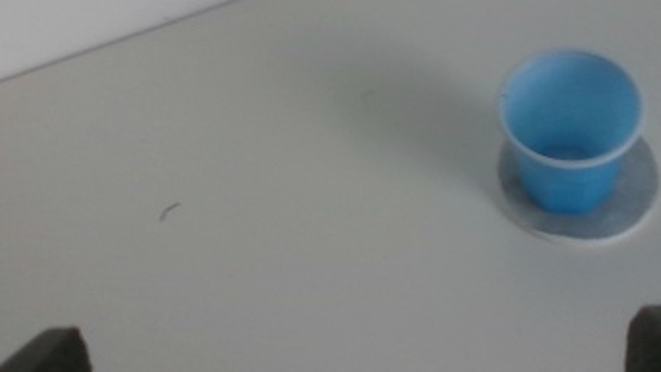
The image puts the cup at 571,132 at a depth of 489 mm.
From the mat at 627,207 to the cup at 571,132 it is 53 mm.
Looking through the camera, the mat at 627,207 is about 491 mm away.
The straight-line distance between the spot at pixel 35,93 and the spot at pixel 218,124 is 147 mm.
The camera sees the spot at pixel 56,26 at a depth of 605 mm.
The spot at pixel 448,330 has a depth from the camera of 484 mm.
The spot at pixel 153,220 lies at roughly 558 mm from the camera.
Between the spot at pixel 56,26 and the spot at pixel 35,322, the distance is 206 mm.
